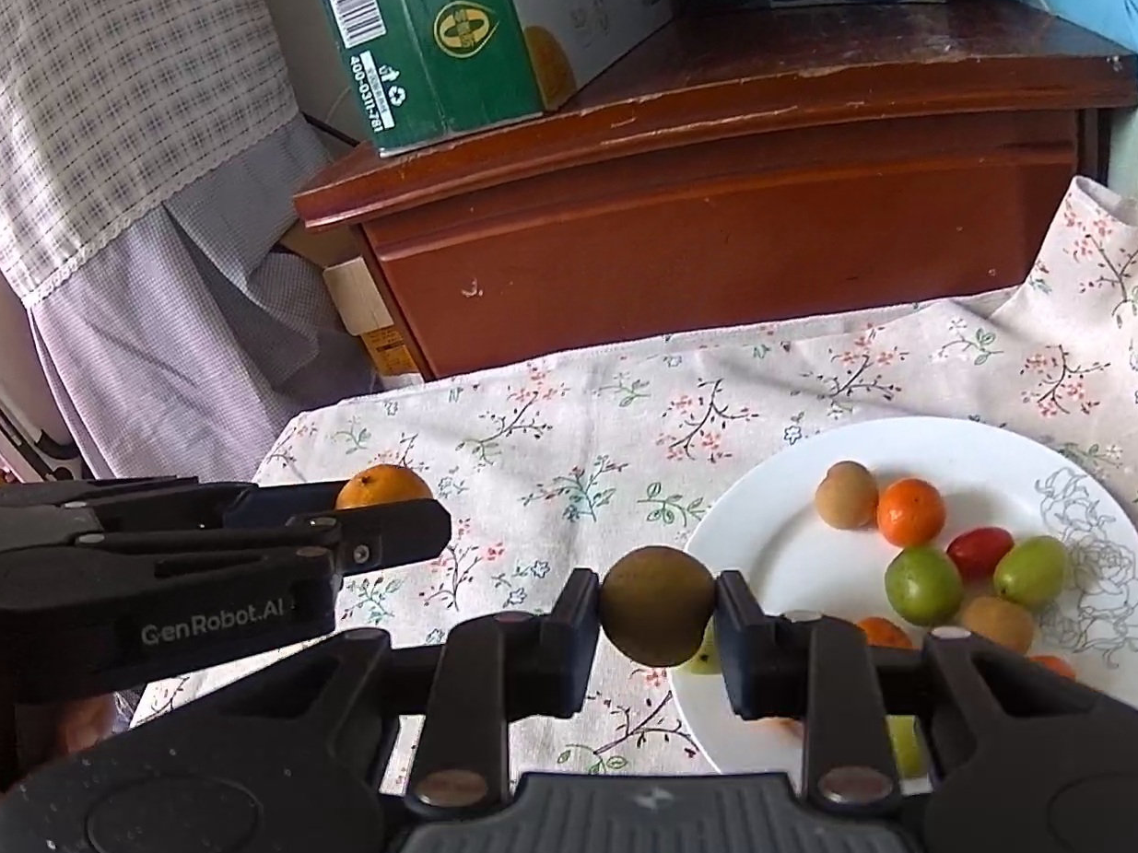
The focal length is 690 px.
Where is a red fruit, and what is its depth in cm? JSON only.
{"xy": [976, 552], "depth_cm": 25.1}
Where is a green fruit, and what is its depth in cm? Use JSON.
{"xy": [925, 589], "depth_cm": 23.8}
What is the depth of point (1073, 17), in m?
0.308
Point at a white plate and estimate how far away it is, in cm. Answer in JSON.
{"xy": [996, 476], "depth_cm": 28.9}
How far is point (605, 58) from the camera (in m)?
0.395
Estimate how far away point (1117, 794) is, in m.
0.047
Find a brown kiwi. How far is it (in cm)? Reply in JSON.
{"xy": [659, 589], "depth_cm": 12.7}
